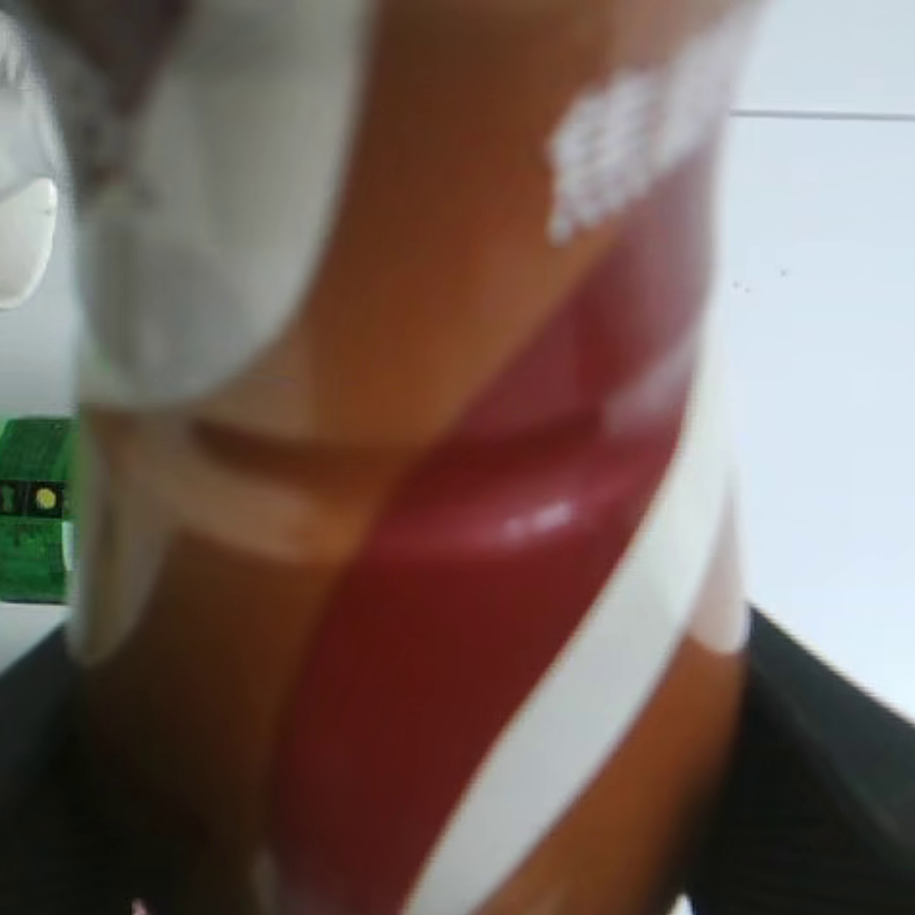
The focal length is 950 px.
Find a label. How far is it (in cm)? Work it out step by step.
Position in the image: (26, 498)
Edge pixels: (27, 420), (27, 602)
Span in the image = 602 - 420 = 182 px
Real span ≈ 5.5 cm
Distance = focal length * real span / span in the image = 950 * 5.5 / 182 = 28.7 cm
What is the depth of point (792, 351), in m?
0.45
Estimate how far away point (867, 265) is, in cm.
45.0
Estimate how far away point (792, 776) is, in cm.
7.7
